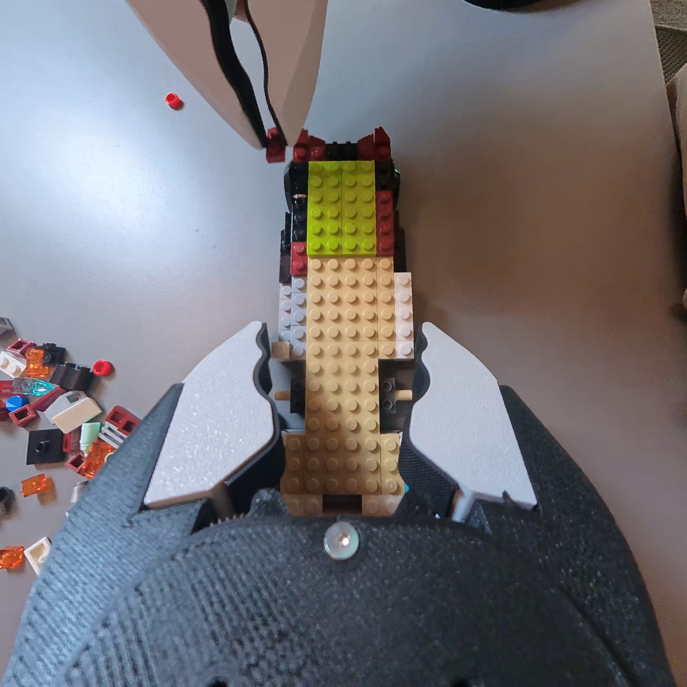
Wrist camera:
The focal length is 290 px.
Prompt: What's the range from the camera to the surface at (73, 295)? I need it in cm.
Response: About 15.6 cm from the camera.

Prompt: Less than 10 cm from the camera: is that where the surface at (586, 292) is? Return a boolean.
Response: false

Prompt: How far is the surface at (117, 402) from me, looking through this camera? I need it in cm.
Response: It's about 14.7 cm away.

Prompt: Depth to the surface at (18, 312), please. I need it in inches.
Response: It's roughly 6.1 in from the lens.

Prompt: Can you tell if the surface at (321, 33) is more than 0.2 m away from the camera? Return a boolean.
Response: false

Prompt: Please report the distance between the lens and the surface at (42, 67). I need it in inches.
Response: Approximately 7.1 in.

